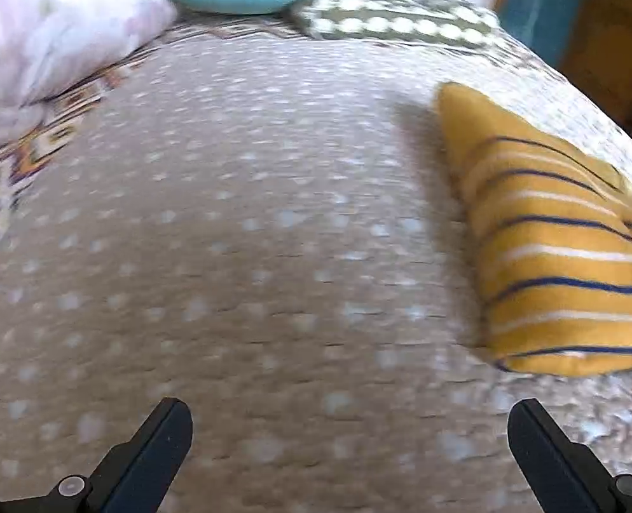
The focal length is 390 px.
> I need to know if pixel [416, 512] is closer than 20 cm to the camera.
yes
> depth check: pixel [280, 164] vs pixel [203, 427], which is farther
pixel [280, 164]
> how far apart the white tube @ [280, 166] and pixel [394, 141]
not in view
